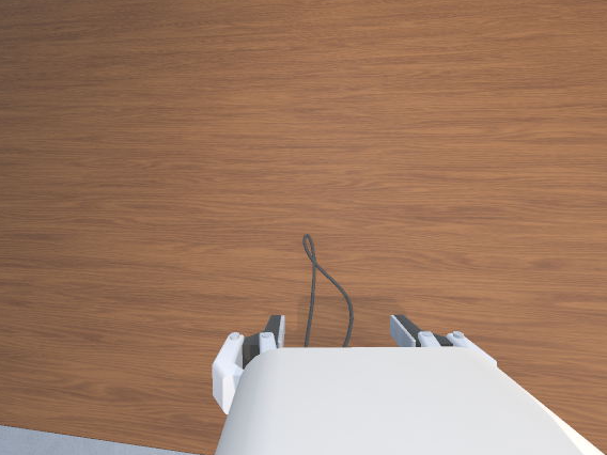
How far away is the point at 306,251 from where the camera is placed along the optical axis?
0.463 meters

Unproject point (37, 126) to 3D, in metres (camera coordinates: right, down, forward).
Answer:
(-0.638, -0.242, 0.640)

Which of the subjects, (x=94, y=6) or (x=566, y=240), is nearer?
(x=566, y=240)

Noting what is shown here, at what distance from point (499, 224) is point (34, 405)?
812 millimetres

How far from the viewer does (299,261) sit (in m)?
0.464

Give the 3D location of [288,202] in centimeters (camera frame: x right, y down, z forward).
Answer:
(-2.9, -4.7, 50.4)

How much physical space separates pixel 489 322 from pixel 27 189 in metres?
0.923

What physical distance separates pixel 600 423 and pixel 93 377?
730 millimetres

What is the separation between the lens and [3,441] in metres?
1.280

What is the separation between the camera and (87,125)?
2.048 ft

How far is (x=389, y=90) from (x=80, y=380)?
2.556ft

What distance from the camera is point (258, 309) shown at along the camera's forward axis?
1.455ft

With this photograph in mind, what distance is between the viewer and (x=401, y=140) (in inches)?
20.64

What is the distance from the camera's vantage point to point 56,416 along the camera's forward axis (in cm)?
42.0

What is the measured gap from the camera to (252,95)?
23.75 inches

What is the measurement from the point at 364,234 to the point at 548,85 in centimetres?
48.5

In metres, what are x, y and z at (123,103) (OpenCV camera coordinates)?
(-0.430, -0.297, 0.637)

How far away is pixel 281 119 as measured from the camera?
0.572 m

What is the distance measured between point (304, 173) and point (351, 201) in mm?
108
